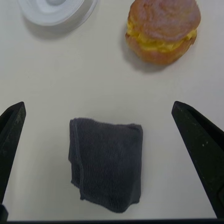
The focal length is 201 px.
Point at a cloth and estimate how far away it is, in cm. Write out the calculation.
Position in the image: (106, 162)
Endpoints: (103, 207), (106, 123)
Apparent span = sqrt((106 - 103)^2 + (207 - 123)^2) = 84 px
True span ≈ 10.1 cm
Distance = focal length * true span / apparent span = 201 * 10.1 / 84 = 24.2 cm
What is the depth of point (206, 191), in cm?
9.1
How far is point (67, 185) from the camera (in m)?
0.299
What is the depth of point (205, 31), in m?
0.222
